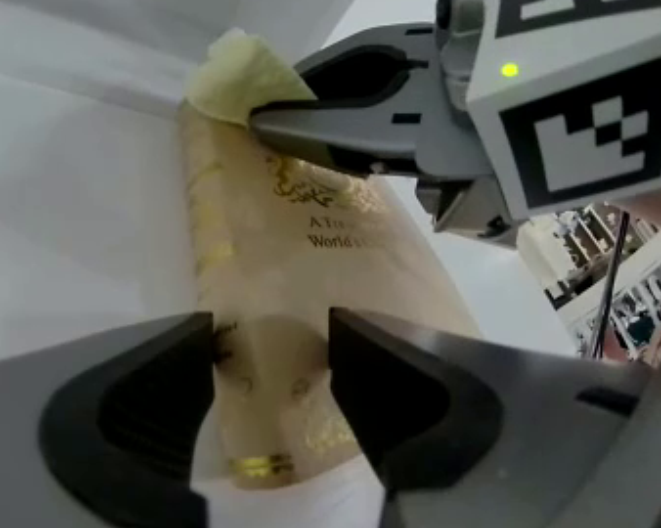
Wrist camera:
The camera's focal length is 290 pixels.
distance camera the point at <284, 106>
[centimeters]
The point at <284, 106> has a depth from the camera of 14.4 cm.
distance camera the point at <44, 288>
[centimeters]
The point at <44, 288> has a depth from the camera of 9.2 cm.
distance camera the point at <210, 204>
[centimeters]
The point at <210, 204> has a depth from the camera of 13.2 cm.
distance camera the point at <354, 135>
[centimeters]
The point at <354, 135> has a depth from the camera of 12.4 cm.
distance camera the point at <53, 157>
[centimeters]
The point at <53, 157> has a depth from the camera of 11.0 cm.
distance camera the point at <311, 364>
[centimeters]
The point at <311, 364> has a depth from the camera of 11.6 cm.
